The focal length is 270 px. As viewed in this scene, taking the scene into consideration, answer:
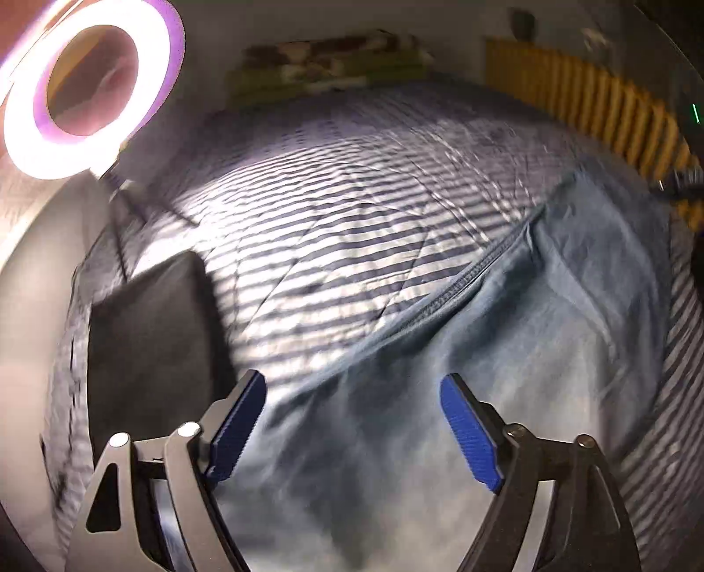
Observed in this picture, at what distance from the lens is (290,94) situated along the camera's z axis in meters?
0.854

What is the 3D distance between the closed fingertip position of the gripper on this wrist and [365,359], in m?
0.067

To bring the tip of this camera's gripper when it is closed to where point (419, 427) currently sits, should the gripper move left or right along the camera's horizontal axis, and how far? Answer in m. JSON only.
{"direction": "right", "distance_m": 0.047}

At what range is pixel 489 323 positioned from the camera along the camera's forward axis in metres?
0.207

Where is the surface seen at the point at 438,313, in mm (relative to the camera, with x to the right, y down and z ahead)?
(71, 14, 218)

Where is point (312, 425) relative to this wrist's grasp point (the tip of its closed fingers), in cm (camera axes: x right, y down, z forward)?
(-2.7, 5.3, 4.1)

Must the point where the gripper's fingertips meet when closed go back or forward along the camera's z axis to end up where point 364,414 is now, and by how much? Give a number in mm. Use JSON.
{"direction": "forward", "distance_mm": 47}

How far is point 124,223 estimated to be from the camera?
1.562 feet

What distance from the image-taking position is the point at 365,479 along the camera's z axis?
0.501 feet

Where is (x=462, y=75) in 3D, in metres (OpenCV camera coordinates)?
(0.535, -1.078, 0.909)

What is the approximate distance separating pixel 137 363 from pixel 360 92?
104.1 centimetres

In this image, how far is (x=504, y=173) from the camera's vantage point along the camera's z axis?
0.342m

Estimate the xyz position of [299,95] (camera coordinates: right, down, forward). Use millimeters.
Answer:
(-214, -818, 865)

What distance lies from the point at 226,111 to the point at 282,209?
93.3 cm

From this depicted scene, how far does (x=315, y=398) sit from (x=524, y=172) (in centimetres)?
43.9

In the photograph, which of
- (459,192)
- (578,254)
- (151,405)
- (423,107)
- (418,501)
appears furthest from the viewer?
(423,107)

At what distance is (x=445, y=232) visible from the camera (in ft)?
0.922

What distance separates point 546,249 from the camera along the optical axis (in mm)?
243

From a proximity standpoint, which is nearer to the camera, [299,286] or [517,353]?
[517,353]

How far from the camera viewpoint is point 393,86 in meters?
0.814

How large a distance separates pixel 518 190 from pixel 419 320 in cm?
26.7

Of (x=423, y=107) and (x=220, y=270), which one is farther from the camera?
(x=423, y=107)

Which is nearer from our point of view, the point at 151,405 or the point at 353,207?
the point at 151,405

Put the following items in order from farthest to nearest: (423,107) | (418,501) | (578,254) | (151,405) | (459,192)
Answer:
(423,107)
(459,192)
(578,254)
(151,405)
(418,501)

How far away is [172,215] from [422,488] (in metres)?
0.567

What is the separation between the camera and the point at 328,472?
154 mm

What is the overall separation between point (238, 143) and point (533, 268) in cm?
75.0
